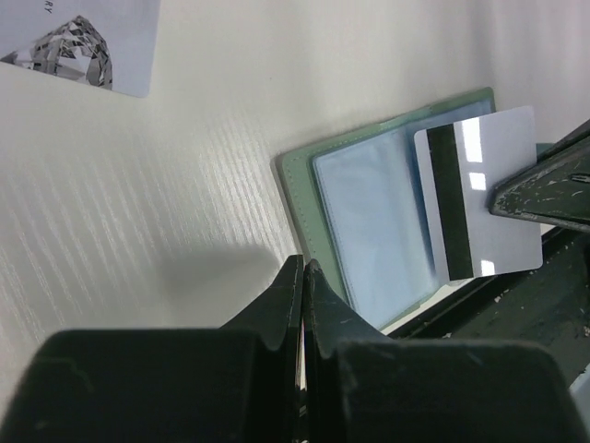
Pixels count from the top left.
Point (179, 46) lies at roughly 13.6 cm from the camera.
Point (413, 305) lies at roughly 20.8 cm from the camera.
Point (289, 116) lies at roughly 16.1 cm from the camera.
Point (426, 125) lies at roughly 20.0 cm from the camera.
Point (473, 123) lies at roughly 16.9 cm from the camera.
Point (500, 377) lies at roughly 3.1 cm from the camera.
